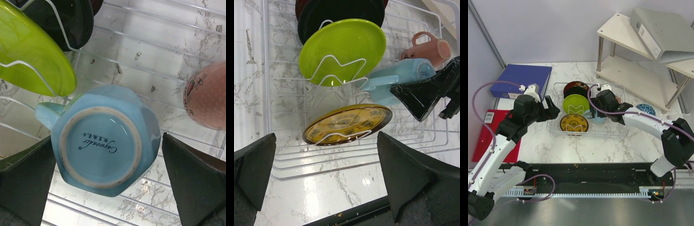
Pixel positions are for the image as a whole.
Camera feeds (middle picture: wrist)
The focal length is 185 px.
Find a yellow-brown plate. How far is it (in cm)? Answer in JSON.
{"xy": [346, 123], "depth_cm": 32.1}
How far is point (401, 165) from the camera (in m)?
0.098
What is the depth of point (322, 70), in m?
0.321
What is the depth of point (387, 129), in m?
0.438
